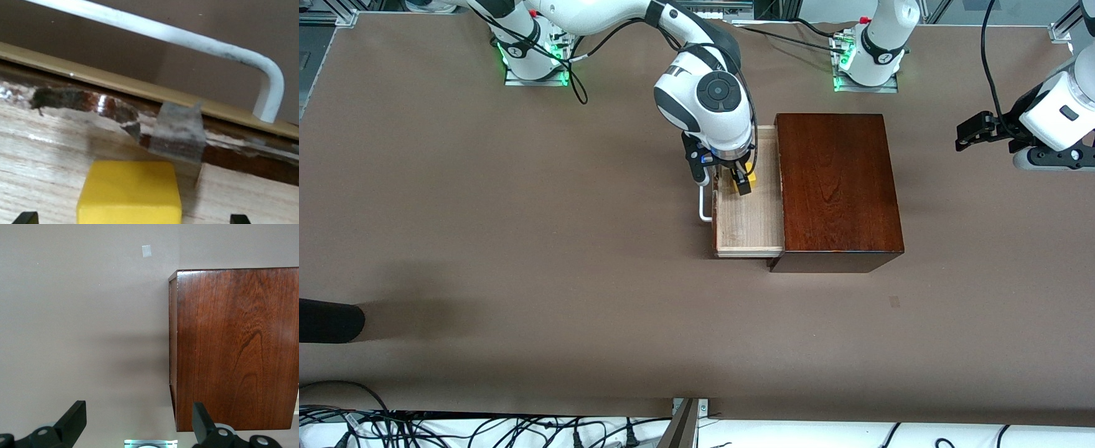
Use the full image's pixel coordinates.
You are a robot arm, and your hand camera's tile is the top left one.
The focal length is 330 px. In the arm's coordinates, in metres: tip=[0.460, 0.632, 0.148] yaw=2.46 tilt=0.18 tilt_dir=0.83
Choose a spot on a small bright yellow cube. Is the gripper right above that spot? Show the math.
Small bright yellow cube: pixel (129, 223)
Going straight down, the gripper lands at: (137, 221)
Offset right in the picture ≈ -0.003 m
Offset up in the picture ≈ 0.010 m
Picture right, in the arm's axes = (cos(yaw), sin(yaw)) = (cos(2.46), sin(2.46)) = (-0.777, 0.630)
Picture up, in the arm's axes = (-sin(yaw), cos(yaw)) = (-0.630, -0.777)
Move = offset right × picture right + offset up × picture up = -0.003 × (-0.777, 0.630) + 0.010 × (-0.630, -0.777) = (-0.004, -0.010) m
Goal = tip + move = (0.460, 0.632) + (-0.004, -0.010) = (0.456, 0.622) m
Distance to move = √((-0.004)² + (-0.010)²) = 0.011 m
Lined up (within 0.02 m)? 0.011 < 0.02, so yes
